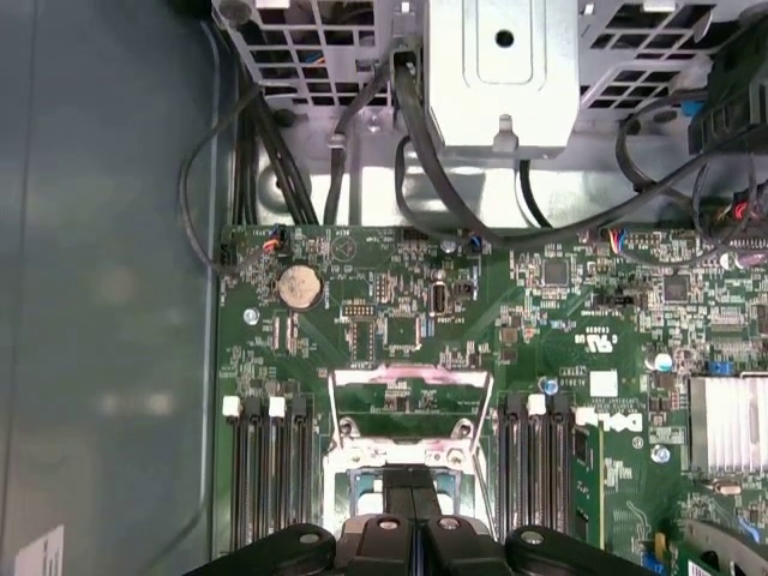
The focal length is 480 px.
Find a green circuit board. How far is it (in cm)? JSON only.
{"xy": [342, 309], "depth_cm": 22.9}
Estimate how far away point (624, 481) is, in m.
0.222
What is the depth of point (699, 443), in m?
0.218
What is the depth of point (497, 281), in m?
0.229
